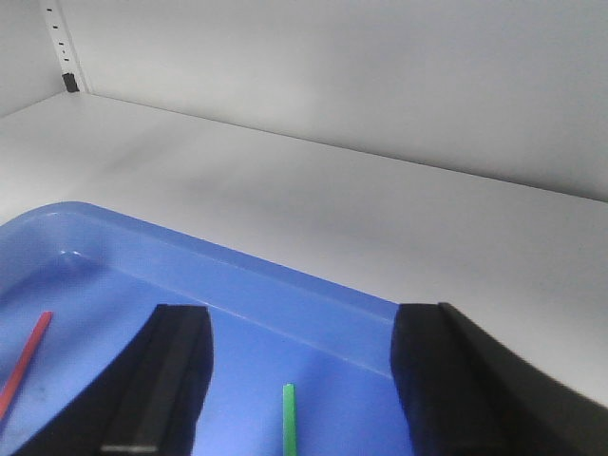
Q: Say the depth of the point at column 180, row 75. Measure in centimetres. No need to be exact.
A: 52 centimetres
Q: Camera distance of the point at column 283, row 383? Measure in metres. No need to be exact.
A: 0.24 metres
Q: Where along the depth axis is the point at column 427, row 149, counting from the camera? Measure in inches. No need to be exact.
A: 17 inches
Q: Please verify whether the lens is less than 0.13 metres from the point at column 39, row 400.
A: no
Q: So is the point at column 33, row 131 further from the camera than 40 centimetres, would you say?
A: yes
